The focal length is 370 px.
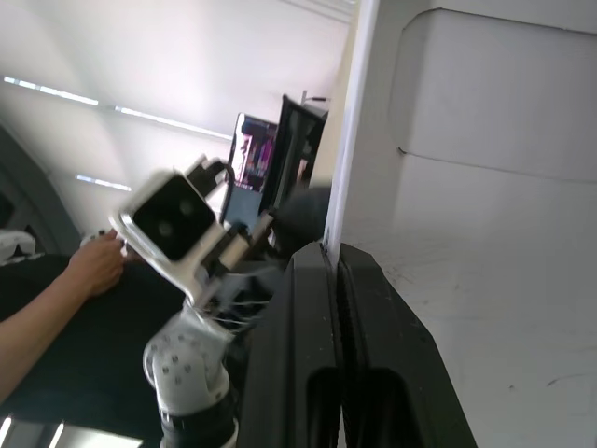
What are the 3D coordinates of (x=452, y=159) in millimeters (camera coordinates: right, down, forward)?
(50, -20, 114)

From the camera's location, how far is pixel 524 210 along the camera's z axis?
120mm

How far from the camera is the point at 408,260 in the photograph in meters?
0.12

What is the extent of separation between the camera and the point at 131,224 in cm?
19.3

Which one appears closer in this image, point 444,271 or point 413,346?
point 413,346

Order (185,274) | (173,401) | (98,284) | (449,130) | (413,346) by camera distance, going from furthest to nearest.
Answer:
(98,284) > (173,401) > (185,274) > (449,130) > (413,346)

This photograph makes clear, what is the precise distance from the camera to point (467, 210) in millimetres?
116

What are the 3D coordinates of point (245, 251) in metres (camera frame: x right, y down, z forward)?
(-0.029, 0.017, 0.220)

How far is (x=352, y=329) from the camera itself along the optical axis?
6.7 cm

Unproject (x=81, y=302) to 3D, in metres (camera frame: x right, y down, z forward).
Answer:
(-0.433, 0.162, 0.745)

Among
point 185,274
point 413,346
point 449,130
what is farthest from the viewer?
point 185,274

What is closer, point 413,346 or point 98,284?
point 413,346

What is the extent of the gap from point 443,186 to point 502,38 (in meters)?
0.05

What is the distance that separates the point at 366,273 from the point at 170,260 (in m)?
0.15

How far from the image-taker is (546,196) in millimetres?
122

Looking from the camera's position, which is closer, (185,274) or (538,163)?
(538,163)

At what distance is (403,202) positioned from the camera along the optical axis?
11.3 centimetres

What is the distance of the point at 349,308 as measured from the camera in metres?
0.07

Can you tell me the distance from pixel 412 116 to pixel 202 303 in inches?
5.98

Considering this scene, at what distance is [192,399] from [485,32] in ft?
0.95

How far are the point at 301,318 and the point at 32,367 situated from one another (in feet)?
2.83

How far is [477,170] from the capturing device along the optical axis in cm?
11.6
